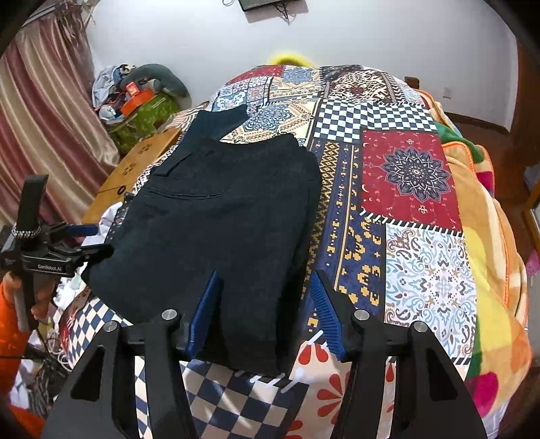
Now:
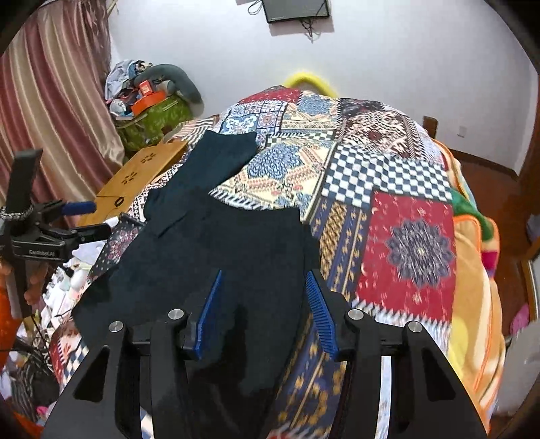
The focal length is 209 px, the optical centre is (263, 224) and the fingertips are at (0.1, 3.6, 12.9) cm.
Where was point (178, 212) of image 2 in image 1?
[183, 158]
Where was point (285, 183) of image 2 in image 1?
[279, 132]
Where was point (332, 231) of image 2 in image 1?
[328, 162]
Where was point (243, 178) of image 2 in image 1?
[240, 132]
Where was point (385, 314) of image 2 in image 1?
[394, 224]
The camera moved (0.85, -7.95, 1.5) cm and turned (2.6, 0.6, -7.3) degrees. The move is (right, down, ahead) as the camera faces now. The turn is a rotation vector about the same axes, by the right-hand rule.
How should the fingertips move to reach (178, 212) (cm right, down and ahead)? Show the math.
In image 1: (183, 158)
Lens distortion: too large to triangulate
Depth by eye: about 24.7 cm
Right of the camera: about -10.7 cm
Down from the camera: about -1.5 cm
Offset = (right, down, depth) - fingertips = (-10.7, -1.5, 24.7) - (0.1, 3.6, 12.9) = (-10.8, -5.1, 11.8) cm
Between the fingers? no
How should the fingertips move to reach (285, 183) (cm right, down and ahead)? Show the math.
In image 1: (279, 132)
Lens distortion: too large to triangulate
Depth by eye: about 35.6 cm
Right of the camera = (x - centre x) * depth / focal length = (285 - 263) * 35.6 / 209 = 3.7 cm
Down from the camera = (y - centre y) * depth / focal length = (183 - 224) * 35.6 / 209 = -7.0 cm
Offset = (right, down, depth) - fingertips = (3.7, -7.0, 35.6) - (0.1, 3.6, 12.9) = (3.6, -10.6, 22.7) cm
Between the fingers? no
